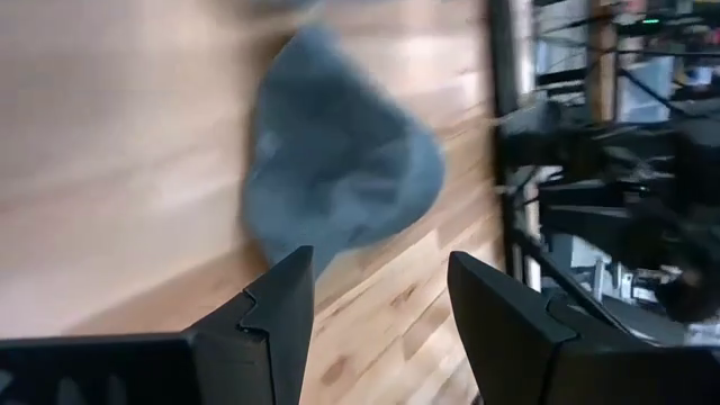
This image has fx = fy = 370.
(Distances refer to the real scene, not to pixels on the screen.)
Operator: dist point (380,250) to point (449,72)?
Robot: 0.271m
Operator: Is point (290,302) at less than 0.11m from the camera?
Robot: yes
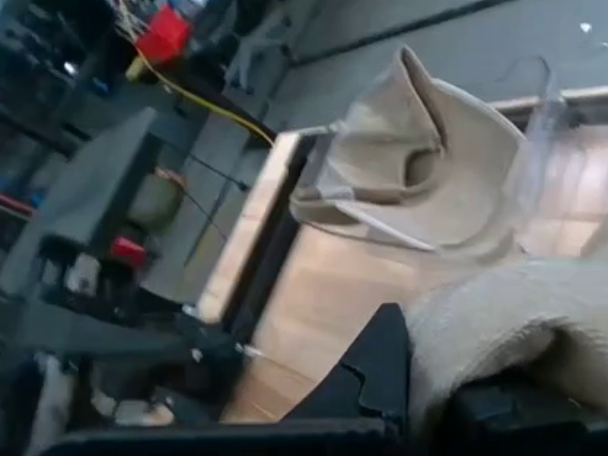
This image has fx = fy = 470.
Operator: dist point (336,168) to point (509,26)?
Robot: 1.689m
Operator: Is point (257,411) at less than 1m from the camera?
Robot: yes
